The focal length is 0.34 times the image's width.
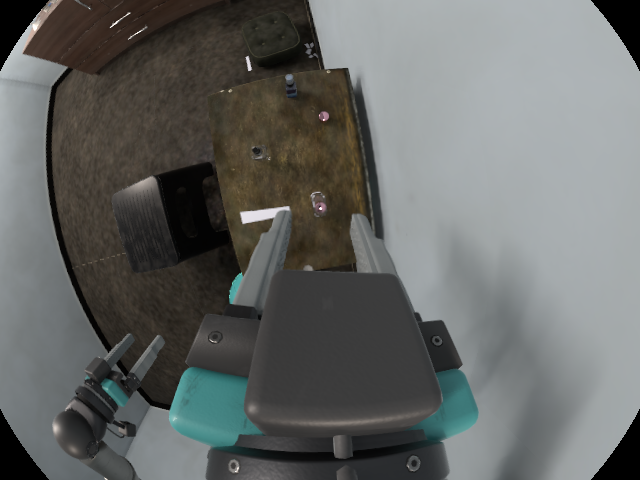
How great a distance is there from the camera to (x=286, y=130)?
0.475m

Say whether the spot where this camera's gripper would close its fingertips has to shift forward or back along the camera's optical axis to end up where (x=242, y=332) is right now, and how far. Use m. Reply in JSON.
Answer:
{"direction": "back", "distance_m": 0.111}

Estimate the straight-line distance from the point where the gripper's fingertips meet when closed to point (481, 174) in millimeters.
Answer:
180

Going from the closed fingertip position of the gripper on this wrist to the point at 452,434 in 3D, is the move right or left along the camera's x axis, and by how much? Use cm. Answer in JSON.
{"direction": "right", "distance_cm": 3.2}

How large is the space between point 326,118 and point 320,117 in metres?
0.014

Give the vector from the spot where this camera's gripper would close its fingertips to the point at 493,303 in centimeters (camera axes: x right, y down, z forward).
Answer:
(19.6, 8.6, 1.7)

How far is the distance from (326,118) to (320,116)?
0.014 metres

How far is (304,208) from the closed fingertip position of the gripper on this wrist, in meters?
0.370

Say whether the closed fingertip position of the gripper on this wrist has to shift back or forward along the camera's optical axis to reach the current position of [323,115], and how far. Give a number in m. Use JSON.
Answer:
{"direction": "forward", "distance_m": 0.272}

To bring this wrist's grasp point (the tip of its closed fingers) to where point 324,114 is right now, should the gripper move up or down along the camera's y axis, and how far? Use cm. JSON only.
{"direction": "up", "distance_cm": 27.1}

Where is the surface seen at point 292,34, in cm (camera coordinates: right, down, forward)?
(-13.7, -102.6, 74.0)

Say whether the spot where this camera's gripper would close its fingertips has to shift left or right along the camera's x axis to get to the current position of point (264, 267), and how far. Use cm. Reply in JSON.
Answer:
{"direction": "left", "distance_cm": 2.7}

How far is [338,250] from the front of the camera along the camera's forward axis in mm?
566

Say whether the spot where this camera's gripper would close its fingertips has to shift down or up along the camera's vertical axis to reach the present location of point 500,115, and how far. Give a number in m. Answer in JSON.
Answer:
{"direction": "up", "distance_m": 0.100}

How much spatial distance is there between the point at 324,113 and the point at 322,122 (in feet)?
0.084

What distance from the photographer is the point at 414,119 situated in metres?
0.286

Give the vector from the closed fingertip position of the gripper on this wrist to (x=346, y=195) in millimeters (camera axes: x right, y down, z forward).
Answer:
(64, -96, 360)

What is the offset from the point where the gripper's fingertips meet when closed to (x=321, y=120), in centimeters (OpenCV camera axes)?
(0.2, -25.9, 28.0)

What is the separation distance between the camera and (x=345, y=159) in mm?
503

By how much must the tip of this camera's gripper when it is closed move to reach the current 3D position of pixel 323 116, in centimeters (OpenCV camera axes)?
(0.7, -26.6, 27.3)
